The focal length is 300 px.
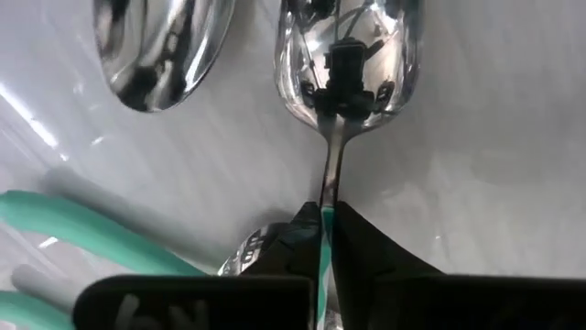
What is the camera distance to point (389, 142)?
0.083 meters

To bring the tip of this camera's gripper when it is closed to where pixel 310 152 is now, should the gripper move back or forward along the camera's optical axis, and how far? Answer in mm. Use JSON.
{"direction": "back", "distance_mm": 21}

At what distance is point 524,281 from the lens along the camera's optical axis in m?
0.035

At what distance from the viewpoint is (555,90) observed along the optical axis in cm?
6.9

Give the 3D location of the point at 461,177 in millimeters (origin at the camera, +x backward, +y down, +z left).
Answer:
(-83, 3, -47)

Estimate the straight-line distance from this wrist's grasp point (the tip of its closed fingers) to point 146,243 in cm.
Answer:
7.2

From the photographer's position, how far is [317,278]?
0.203 feet

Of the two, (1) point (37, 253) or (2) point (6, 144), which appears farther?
(1) point (37, 253)

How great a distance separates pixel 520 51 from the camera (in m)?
0.067

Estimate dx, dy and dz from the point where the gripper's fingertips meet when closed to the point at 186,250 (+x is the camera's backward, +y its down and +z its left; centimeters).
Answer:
(-1.0, 1.5, 5.4)

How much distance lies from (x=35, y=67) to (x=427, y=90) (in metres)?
0.121

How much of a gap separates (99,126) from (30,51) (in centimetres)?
2.9

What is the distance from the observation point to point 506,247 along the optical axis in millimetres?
91

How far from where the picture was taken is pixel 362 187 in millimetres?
91

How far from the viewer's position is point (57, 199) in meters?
0.118

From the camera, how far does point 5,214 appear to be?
0.383 ft

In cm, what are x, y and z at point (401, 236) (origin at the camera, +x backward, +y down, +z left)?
(-9.7, 2.2, -3.5)

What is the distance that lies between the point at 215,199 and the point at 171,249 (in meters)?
0.035

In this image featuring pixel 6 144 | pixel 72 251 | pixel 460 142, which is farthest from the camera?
pixel 72 251

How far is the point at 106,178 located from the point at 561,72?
0.142 m

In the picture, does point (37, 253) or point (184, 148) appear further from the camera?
point (37, 253)

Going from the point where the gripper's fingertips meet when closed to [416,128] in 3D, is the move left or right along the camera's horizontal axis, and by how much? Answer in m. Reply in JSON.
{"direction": "right", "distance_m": 0.022}

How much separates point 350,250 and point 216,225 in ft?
0.181

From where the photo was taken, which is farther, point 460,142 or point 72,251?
point 72,251

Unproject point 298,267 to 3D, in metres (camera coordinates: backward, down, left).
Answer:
(-0.062, 0.021, -0.001)

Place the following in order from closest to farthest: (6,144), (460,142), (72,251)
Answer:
(460,142) → (6,144) → (72,251)

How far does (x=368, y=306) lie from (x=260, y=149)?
53 mm
